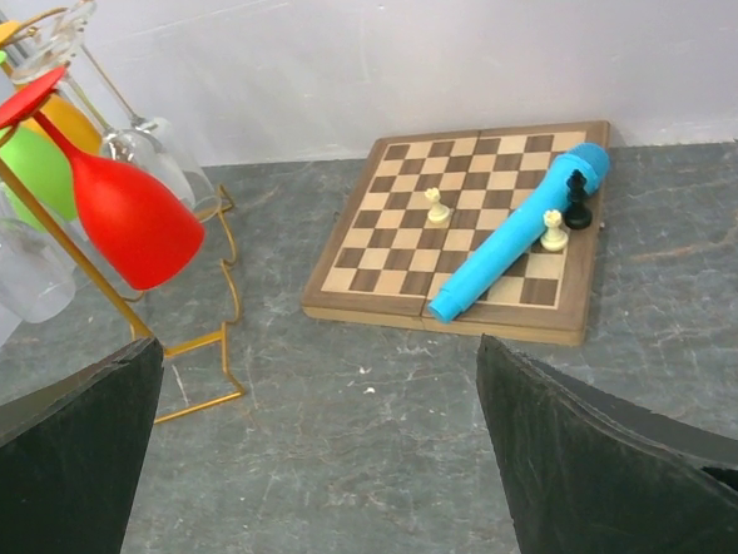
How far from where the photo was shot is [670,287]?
500mm

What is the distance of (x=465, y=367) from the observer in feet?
1.673

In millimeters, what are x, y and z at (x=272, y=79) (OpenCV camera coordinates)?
(-134, -272, 740)

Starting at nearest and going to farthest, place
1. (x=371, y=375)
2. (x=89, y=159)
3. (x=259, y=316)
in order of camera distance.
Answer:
1. (x=89, y=159)
2. (x=371, y=375)
3. (x=259, y=316)

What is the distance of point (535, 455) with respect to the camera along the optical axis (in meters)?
0.111

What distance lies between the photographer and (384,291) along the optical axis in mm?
565

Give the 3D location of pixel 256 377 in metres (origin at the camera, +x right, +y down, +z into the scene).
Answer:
(-0.122, 0.109, 0.575)

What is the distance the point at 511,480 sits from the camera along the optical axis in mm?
124

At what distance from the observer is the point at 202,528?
47.8 cm

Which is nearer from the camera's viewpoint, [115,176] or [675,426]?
[675,426]

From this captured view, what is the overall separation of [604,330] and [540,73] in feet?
0.996

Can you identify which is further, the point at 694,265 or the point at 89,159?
the point at 694,265

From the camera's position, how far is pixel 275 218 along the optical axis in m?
0.750

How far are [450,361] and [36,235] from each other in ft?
1.290

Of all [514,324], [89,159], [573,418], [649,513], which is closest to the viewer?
[649,513]

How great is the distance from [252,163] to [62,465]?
0.826 metres

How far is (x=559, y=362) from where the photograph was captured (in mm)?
484

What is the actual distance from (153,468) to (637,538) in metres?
0.554

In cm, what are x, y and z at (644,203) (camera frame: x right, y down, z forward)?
(27.6, -7.4, 57.0)

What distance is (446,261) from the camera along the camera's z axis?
566 millimetres

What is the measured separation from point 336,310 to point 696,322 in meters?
0.324

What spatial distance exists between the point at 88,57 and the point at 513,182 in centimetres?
66.1

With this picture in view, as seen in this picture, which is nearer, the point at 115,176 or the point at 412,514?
the point at 115,176
